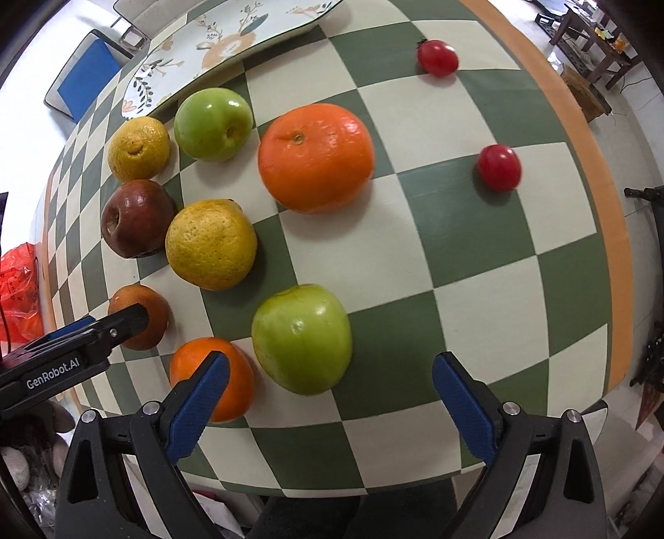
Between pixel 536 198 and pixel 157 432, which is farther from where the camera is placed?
pixel 536 198

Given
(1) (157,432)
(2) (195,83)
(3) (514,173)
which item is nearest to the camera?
(1) (157,432)

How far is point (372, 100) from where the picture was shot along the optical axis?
13.8cm

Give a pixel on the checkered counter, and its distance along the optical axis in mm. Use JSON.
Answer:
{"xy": [477, 270], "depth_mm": 131}

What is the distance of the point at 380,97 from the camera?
13.6cm

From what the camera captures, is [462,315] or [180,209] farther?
[180,209]

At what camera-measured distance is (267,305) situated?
0.397 feet

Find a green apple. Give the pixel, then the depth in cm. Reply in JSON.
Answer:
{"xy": [302, 338], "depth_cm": 11.1}

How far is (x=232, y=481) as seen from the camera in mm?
181

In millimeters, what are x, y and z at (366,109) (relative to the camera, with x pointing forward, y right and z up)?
(139, 24, 113)

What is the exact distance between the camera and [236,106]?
0.125 m

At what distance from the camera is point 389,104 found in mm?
136

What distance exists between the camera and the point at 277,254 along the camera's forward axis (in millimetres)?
157

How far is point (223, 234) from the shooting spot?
120 mm

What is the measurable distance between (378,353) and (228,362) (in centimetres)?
8.5

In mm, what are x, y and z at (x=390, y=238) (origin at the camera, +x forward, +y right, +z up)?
(141, 34, 24)

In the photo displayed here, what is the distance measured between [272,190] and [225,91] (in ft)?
0.280

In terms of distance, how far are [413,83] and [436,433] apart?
0.789 ft

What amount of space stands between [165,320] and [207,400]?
0.385ft
